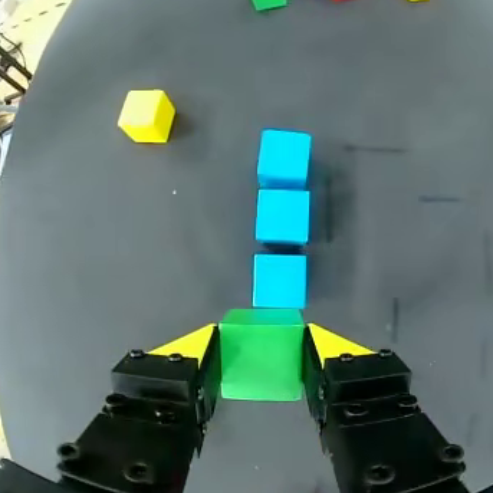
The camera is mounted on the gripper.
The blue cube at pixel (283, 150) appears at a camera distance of 183 millimetres.
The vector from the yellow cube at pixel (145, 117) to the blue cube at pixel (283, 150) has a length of 101 millimetres.
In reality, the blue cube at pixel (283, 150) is 31 millimetres wide.
